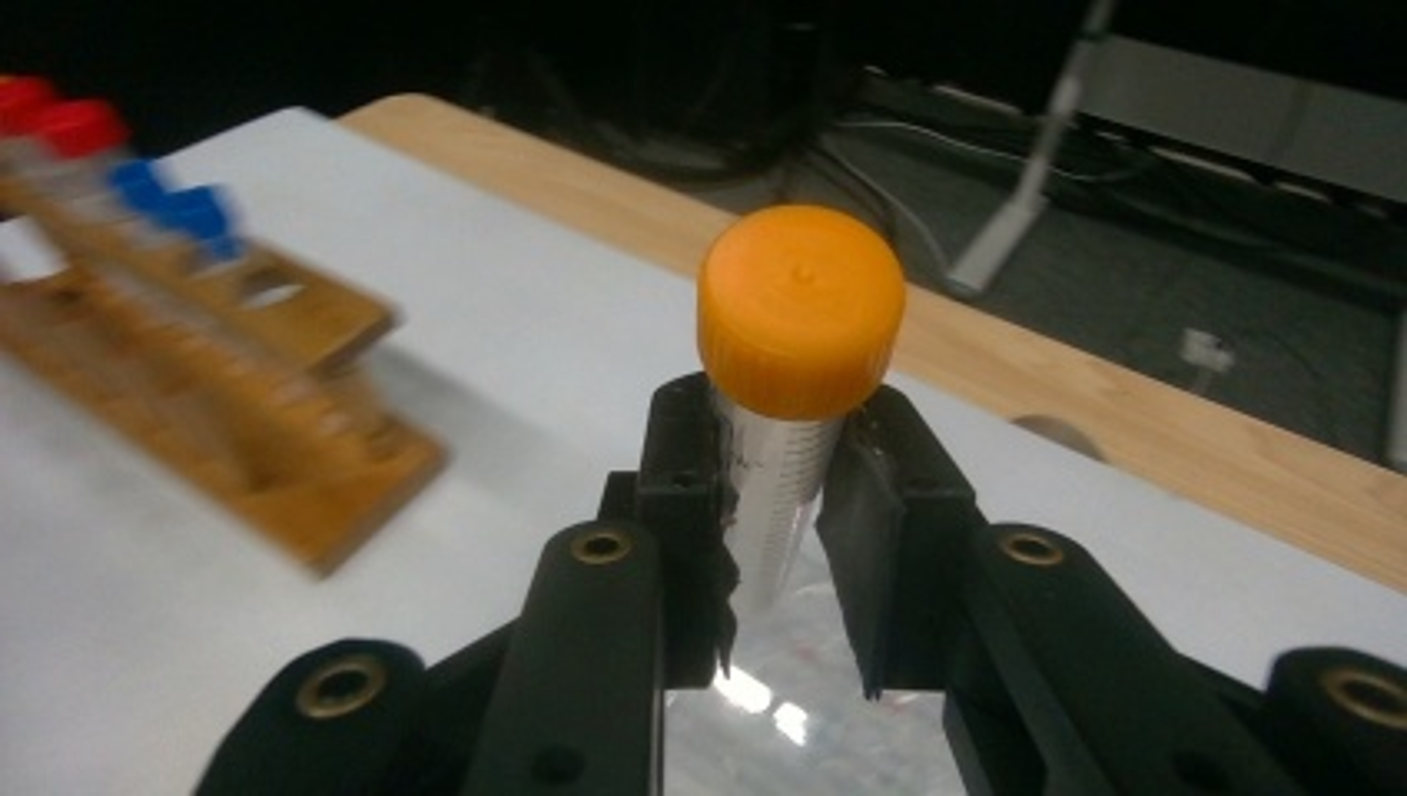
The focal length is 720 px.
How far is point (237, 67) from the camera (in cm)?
103.3
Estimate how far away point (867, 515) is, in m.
0.081
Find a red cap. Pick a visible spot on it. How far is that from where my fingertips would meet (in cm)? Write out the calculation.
Where the fingertips would meet: at (759, 439), depth ≈ 11.2 cm
Red cap: at (81, 127), depth ≈ 23.2 cm
Forward = object depth − fingertip depth = 23.2 − 11.2 = 12.0 cm
Right of the fingertips ≈ -21.0 cm
Down from the fingertips ≈ -9.4 cm
Distance = √(forward² + right² + down²) = √(12.0² + (-21.0)² + (-9.4)²) = 25.9 cm
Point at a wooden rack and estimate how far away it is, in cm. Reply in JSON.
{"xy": [204, 353], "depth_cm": 32.3}
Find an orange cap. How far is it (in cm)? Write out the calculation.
Pixel: (804, 273)
Edges: (801, 207), (801, 419)
Apparent size = 419 − 207 = 212 px
Physical size ≈ 2.2 cm
Depth = focal length × physical size / apparent size = 720 × 2.2 / 212 = 7.5 cm
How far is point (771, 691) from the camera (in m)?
0.237
